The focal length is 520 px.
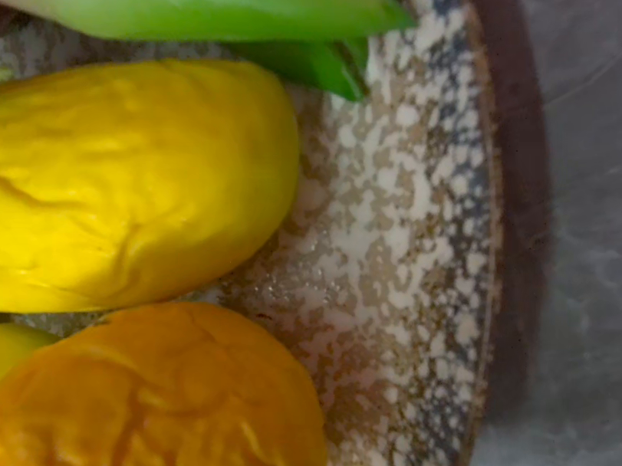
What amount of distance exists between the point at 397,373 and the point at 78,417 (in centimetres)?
6.1

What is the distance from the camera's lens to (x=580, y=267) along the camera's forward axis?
0.339ft

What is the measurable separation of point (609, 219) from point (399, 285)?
43mm

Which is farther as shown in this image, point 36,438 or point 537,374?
point 537,374

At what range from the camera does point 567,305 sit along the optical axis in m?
0.10

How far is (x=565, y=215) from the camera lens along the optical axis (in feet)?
0.34

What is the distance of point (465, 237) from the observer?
93 mm

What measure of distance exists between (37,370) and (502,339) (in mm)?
92

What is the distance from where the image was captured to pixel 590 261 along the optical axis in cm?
10.2

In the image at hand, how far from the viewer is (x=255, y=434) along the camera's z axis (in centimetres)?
8.9

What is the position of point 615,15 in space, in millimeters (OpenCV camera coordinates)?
(58, -38, 102)

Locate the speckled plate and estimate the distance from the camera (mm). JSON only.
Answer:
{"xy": [400, 241], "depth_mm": 108}

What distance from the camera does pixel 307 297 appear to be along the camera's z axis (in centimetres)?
12.4

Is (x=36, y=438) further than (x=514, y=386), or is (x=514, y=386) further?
(x=514, y=386)

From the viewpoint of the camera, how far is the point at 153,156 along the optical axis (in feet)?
0.31

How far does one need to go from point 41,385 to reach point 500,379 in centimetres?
9.1

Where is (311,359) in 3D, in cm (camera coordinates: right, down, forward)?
(0.0, 2.9, 12.3)
